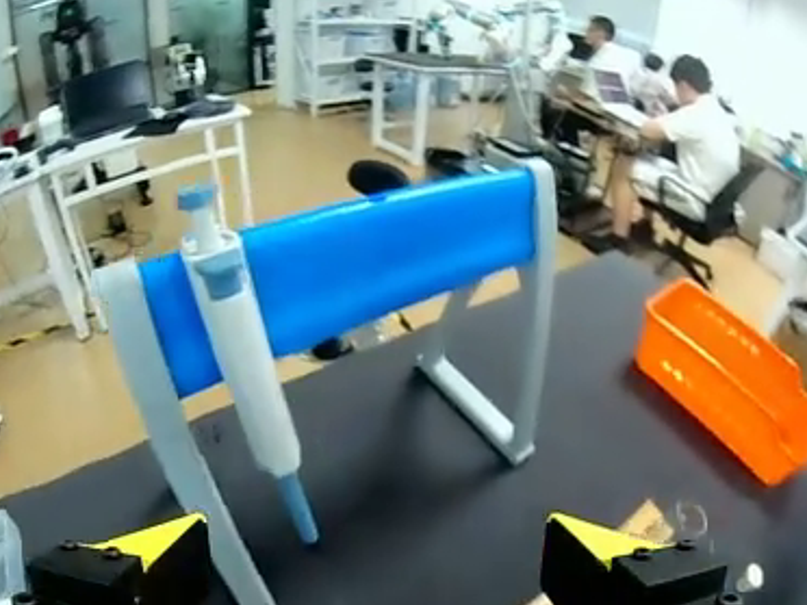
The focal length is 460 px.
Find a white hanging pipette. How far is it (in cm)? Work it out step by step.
Pixel: (239, 356)
Opposite edges: (222, 373), (274, 358)
Size in the image = √((274 - 222)² + (373 - 358)²) = 54 px
True size ≈ 2.4 cm
Depth = focal length · true size / size in the image = 460 · 2.4 / 54 = 20.4 cm
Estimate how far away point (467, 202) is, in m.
0.269
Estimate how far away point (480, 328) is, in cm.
57.8
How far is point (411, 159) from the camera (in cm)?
301.0
